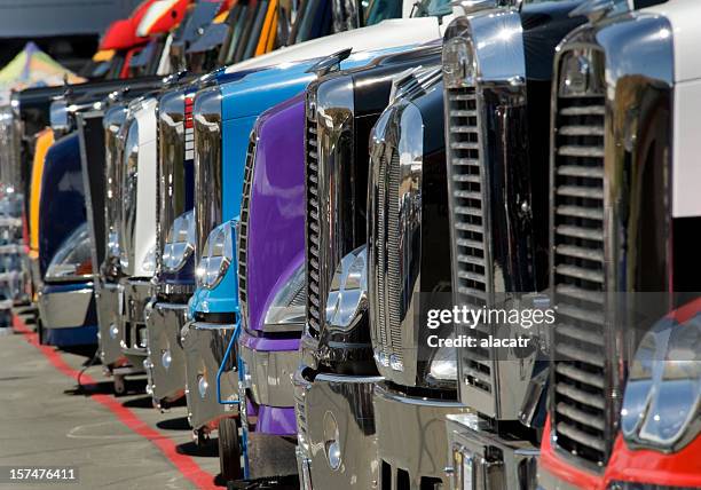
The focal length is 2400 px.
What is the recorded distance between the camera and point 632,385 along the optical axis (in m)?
4.95

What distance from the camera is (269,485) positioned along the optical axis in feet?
33.2

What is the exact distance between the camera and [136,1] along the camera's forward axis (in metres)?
57.6

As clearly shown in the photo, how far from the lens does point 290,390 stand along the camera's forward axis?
31.1 feet

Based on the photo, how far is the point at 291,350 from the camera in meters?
9.56

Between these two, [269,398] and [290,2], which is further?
[290,2]

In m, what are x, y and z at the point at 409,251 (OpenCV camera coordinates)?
(0.18, 0.02, 7.26)

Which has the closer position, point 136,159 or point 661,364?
point 661,364

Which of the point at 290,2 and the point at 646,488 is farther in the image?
the point at 290,2

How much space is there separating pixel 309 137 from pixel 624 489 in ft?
13.6

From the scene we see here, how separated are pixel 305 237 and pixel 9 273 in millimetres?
16553

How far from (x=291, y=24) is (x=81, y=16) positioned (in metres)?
44.1

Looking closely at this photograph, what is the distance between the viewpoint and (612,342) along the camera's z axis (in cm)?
516

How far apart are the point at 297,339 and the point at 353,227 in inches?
48.8

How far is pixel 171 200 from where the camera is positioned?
42.1 ft

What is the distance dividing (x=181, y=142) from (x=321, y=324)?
447 cm

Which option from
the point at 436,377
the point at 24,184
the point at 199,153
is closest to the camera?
the point at 436,377

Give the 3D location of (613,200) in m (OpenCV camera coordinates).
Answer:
(0.56, -0.09, 5.08)

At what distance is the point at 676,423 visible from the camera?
15.4 feet

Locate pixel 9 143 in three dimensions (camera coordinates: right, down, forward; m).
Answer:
(-3.70, -1.10, 26.03)

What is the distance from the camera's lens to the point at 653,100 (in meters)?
4.95

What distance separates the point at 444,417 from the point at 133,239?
790 cm

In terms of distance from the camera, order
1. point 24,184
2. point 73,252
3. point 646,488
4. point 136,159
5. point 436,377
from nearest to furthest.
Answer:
1. point 646,488
2. point 436,377
3. point 136,159
4. point 73,252
5. point 24,184
